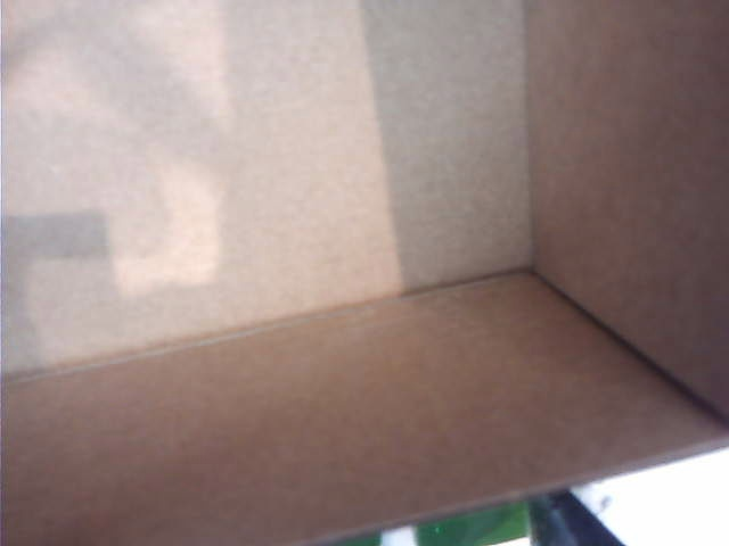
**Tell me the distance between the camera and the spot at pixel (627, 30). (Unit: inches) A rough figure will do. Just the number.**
3

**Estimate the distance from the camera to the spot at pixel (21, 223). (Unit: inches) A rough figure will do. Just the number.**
4

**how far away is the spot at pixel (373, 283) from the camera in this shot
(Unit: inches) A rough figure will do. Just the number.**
4

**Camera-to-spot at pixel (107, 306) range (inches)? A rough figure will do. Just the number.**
4

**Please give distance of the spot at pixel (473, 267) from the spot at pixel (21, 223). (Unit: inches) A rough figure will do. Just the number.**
4

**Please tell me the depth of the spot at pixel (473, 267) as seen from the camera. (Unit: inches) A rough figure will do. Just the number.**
4

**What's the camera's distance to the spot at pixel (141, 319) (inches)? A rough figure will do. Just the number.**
4

